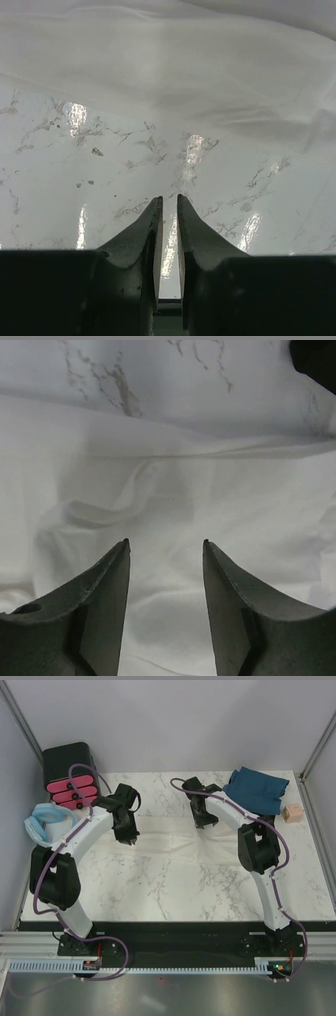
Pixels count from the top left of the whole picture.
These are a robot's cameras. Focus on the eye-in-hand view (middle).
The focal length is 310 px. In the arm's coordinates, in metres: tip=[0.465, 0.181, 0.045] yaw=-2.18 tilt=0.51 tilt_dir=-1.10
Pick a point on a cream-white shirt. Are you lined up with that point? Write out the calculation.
Cream-white shirt: at (178, 497)
Where the gripper would land: (153, 524)
Error right in the picture: about 0.015 m
Error up in the picture: about 0.014 m
Picture right, in the arm's axes = (cos(yaw), sin(yaw)) = (cos(-2.18), sin(-2.18)) = (-0.572, -0.820)
Picture up, in the arm's axes = (-sin(yaw), cos(yaw)) = (0.820, -0.572)
Move = error right * picture right + error up * picture up = 0.015 * (-0.572, -0.820) + 0.014 * (0.820, -0.572) = (0.003, -0.020) m
Target = tip + move = (0.465, 0.181) + (0.003, -0.020) = (0.468, 0.161) m
Distance to move = sqrt(0.003^2 + (-0.020)^2) = 0.02022 m
Lined up (within 0.02 m)? 0.02022 >= 0.02, so no
